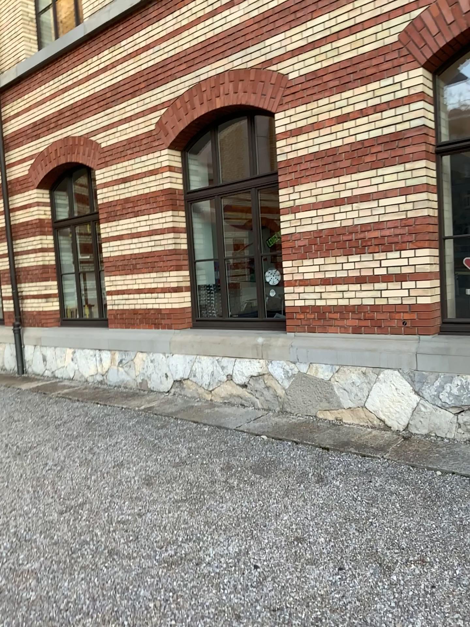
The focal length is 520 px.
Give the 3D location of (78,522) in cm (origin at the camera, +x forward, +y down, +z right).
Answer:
(354, 146, -106)

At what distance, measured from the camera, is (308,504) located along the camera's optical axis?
11.5ft

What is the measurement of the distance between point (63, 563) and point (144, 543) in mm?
469

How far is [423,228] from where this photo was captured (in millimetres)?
4625

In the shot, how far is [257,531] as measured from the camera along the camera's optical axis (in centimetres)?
319

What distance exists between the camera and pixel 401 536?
301 centimetres

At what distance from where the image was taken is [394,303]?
4.81m

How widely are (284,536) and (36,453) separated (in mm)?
2872

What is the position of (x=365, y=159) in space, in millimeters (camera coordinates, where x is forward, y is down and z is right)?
(4930, -1396, 1238)

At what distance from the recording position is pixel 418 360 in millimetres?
4660

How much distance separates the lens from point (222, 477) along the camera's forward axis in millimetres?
4098

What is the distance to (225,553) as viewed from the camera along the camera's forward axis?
297 cm

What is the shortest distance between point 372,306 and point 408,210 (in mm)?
937

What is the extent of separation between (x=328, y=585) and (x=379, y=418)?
97.4 inches

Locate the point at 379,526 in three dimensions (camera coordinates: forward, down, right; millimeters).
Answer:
(3139, 1326, 877)

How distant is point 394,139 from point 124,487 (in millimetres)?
3794

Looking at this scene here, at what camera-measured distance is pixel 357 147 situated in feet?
16.4
